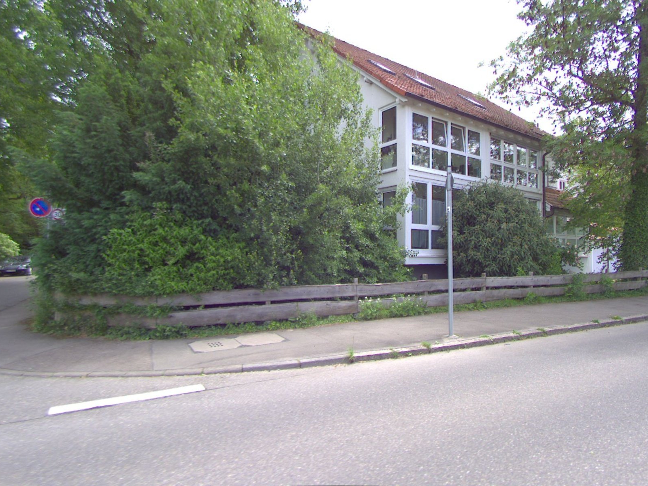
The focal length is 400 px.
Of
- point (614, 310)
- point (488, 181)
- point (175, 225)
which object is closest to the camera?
point (175, 225)

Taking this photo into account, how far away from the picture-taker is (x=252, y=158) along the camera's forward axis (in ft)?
25.1

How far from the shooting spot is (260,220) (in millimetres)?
8102

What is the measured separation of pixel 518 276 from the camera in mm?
11262

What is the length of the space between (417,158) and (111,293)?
33.3 ft

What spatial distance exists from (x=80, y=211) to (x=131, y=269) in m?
1.49

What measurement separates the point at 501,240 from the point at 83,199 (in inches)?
443

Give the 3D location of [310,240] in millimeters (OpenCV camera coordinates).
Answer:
(-307, -43, 8944)

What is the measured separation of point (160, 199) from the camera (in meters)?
7.21

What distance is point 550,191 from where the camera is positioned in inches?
788

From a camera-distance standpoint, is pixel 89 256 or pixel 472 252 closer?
pixel 89 256

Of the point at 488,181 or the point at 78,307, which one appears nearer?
the point at 78,307

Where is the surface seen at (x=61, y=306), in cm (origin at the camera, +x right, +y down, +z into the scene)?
(-499, 117, 781)

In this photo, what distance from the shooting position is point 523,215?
1266cm

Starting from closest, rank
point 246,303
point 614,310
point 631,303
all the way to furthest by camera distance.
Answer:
point 246,303 → point 614,310 → point 631,303

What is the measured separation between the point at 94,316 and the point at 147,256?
1.49m

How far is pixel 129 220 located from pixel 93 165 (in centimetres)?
143

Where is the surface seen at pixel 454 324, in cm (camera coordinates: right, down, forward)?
(258, 154, 777)

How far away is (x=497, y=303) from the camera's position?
10.4 meters

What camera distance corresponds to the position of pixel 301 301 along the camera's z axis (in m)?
8.37

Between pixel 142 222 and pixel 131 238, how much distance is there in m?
0.32

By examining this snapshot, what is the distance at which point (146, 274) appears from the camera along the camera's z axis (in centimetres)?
721
